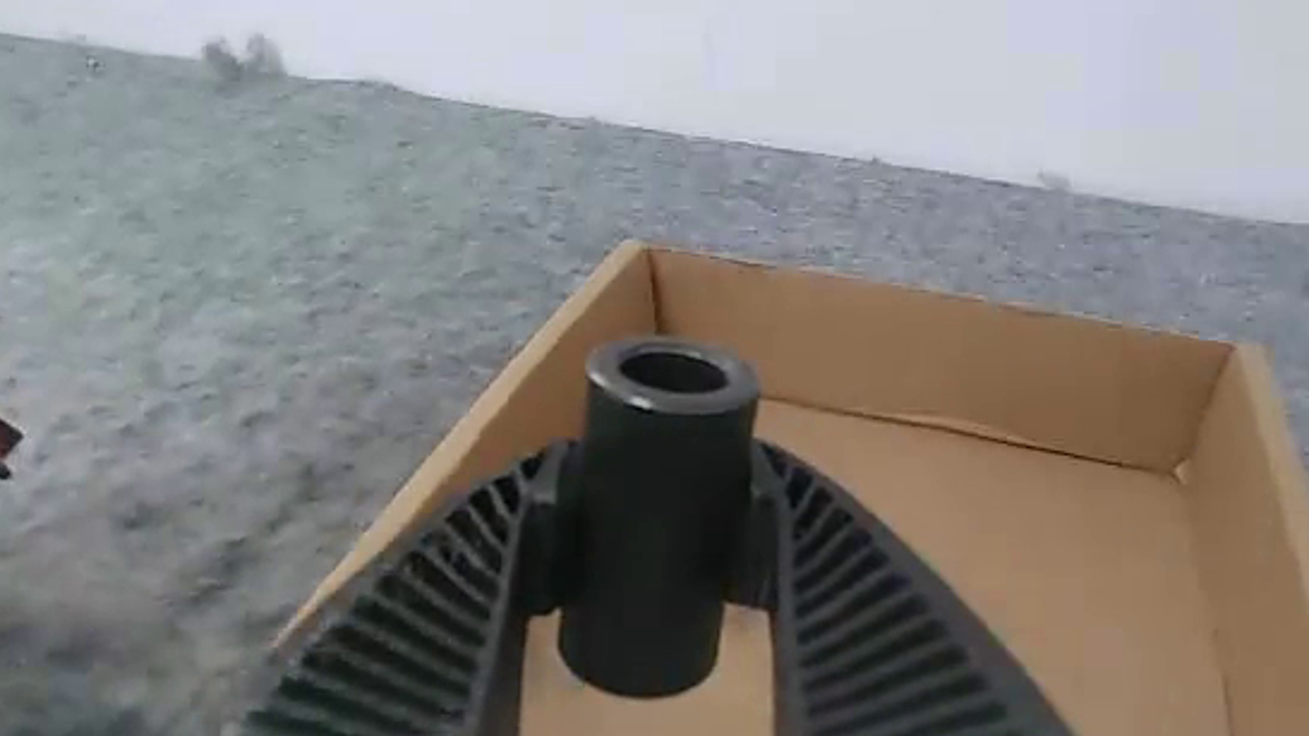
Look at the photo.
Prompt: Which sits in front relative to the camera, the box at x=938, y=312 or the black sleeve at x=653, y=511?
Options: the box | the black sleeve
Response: the black sleeve

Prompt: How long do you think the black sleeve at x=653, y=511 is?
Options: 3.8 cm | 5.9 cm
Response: 3.8 cm

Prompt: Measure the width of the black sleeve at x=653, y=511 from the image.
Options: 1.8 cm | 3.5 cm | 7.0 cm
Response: 1.8 cm

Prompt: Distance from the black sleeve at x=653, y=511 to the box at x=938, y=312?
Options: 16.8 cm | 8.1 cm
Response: 16.8 cm

